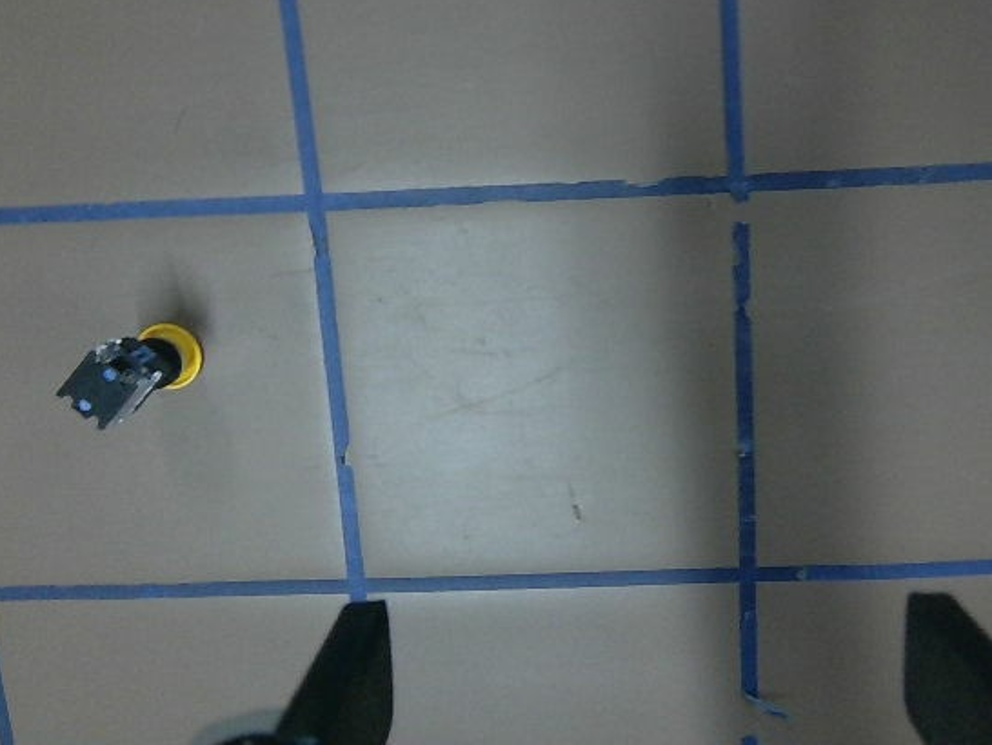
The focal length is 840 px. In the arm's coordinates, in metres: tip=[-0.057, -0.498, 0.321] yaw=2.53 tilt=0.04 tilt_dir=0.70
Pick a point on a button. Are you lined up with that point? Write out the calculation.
Button: pixel (122, 375)
Spot straight below the gripper: (606, 323)
Gap right in the picture ≈ -0.247 m
Gap up in the picture ≈ -0.011 m
Picture right, in the arm's axes = (cos(yaw), sin(yaw)) = (cos(2.53), sin(2.53)) = (-0.819, 0.574)
Picture up, in the arm's axes = (-sin(yaw), cos(yaw)) = (-0.574, -0.819)
Move = gap right * picture right + gap up * picture up = -0.247 * (-0.819, 0.574) + (-0.011) * (-0.574, -0.819) = (0.209, -0.133) m
Goal = tip + move = (-0.057, -0.498) + (0.209, -0.133) = (0.152, -0.631) m
Length of the move = sqrt(0.209^2 + (-0.133)^2) = 0.248 m
Lined up (within 0.02 m)? 0.248 >= 0.02, so no
